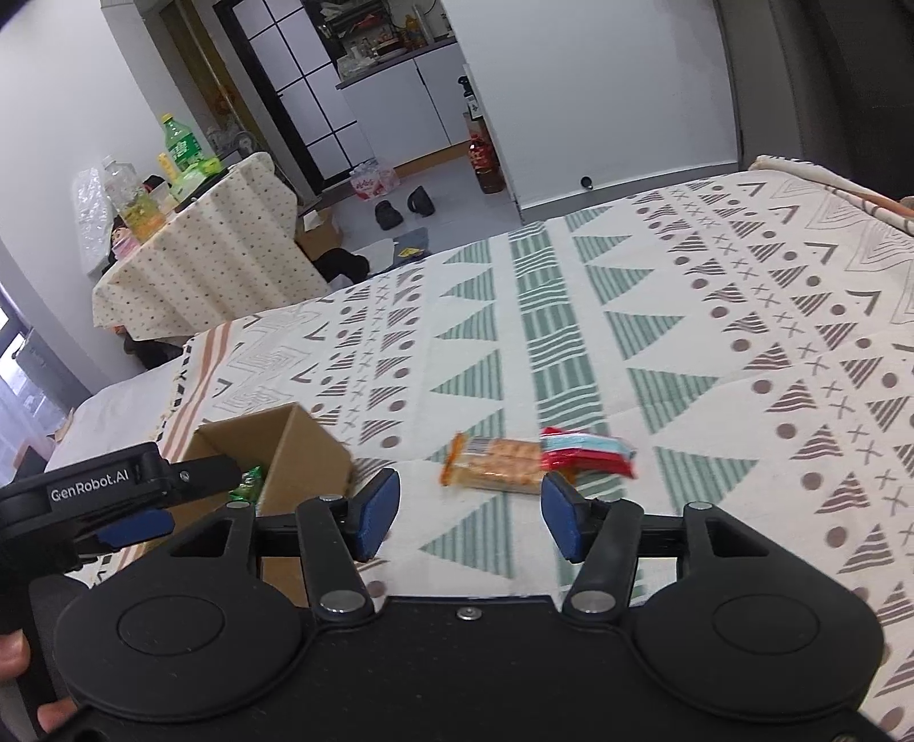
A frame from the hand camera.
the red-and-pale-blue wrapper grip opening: 27 millimetres.
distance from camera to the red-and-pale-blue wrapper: 283 millimetres.
